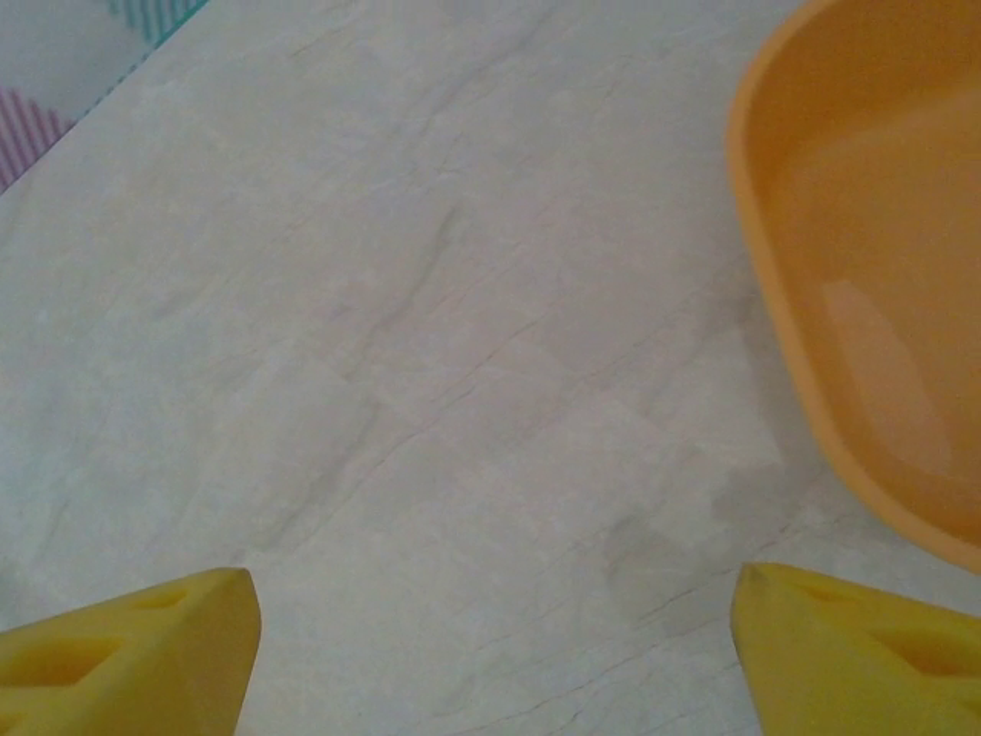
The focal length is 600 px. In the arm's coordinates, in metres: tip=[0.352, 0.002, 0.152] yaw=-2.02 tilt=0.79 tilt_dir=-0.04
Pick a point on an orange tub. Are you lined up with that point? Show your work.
Orange tub: at (856, 123)
Where the gripper would land if lowered straight down: (637, 554)
Error right in the image ≈ 0.090 m
Error up in the image ≈ 0.148 m
Image right, in the arm's axes = (cos(yaw), sin(yaw)) = (cos(-2.02), sin(-2.02)) = (-0.434, -0.901)
Image up, in the arm's axes = (-sin(yaw), cos(yaw)) = (0.901, -0.434)
Move = error right * image right + error up * image up = 0.090 * (-0.434, -0.901) + 0.148 * (0.901, -0.434) = (0.094, -0.145) m
Target = tip + move = (0.352, 0.002) + (0.094, -0.145) = (0.446, -0.143) m
Length of the move = sqrt(0.094^2 + (-0.145)^2) = 0.173 m
Lined up (within 0.02 m)? 0.173 >= 0.02, so no
